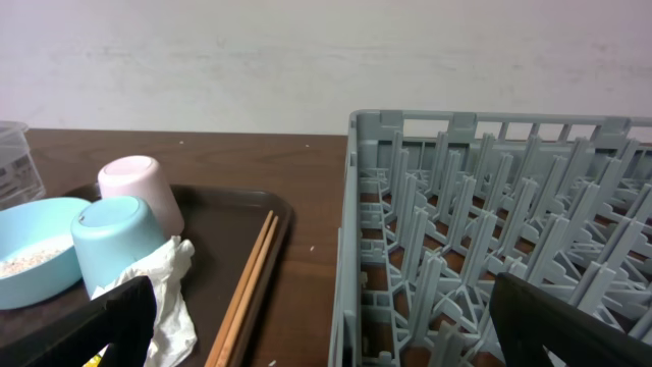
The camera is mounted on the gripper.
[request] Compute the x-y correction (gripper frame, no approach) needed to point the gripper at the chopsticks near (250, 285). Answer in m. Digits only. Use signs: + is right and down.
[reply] (-0.066, 0.134)
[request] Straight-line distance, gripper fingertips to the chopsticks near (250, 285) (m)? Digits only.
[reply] 0.216
